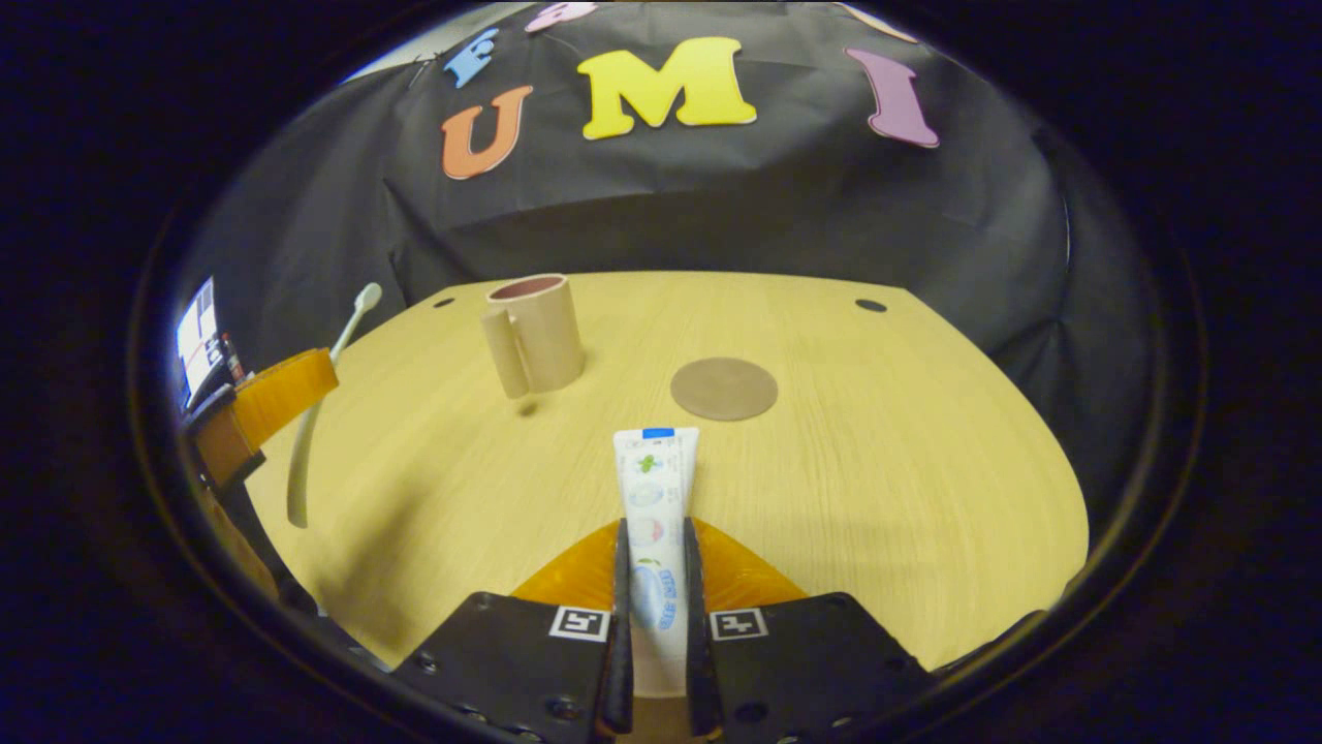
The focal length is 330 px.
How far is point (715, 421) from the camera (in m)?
0.25
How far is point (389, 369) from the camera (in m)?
0.37
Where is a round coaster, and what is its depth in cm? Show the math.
Pixel: (723, 388)
Endpoints: (670, 389), (778, 389)
Apparent size = 778 - 670 = 108 px
True size ≈ 9.4 cm
Depth = focal length × true size / apparent size = 330 × 9.4 / 108 = 28.7 cm
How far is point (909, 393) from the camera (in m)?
0.26
